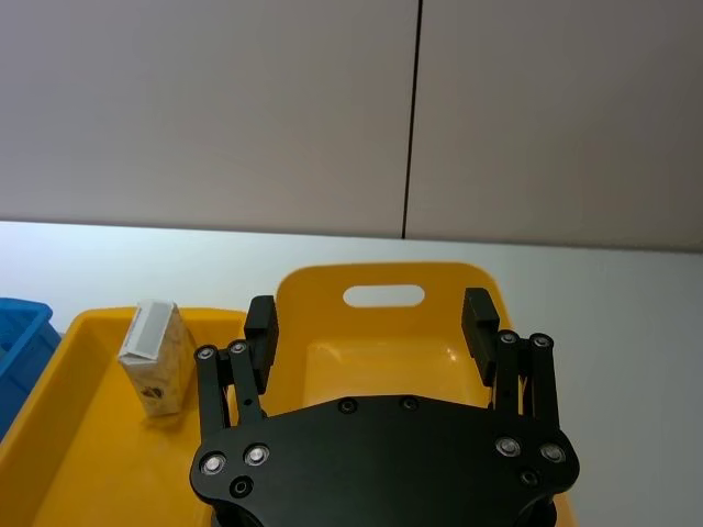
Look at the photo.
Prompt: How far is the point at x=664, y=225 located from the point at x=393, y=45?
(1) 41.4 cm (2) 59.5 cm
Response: 1

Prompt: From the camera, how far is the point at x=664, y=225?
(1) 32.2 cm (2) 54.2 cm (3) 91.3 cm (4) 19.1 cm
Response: 2

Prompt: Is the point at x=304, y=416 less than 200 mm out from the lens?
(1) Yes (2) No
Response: 1

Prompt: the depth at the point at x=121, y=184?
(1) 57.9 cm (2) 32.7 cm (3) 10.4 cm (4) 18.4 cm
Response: 1

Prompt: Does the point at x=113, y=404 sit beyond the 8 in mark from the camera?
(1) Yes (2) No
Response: 1

